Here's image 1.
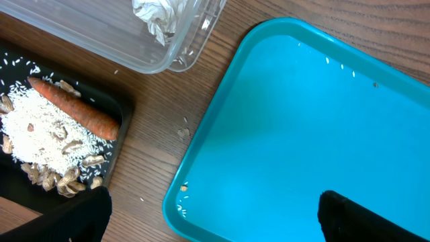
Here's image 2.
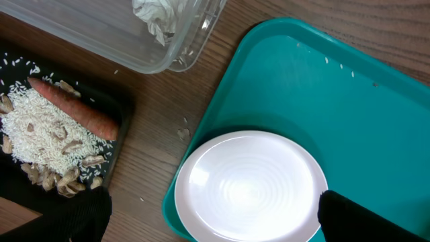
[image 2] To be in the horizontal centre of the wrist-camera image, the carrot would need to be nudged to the right.
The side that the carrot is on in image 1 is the left.
